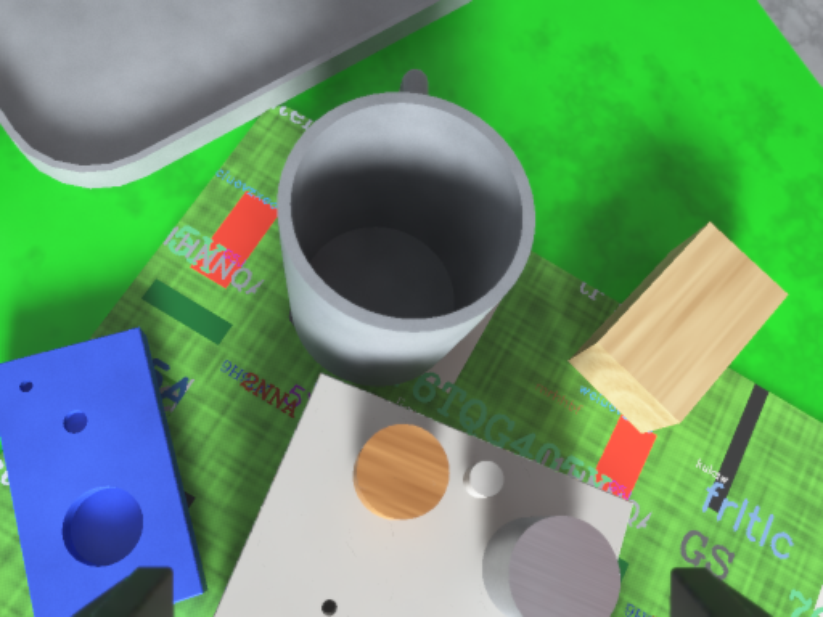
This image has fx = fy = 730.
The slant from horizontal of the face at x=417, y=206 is 88°.
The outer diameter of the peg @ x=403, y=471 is 32 millimetres.
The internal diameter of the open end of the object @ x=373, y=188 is 79 millimetres.
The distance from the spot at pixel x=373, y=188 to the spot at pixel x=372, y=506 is 140 millimetres.
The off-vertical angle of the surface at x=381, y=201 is 2°.
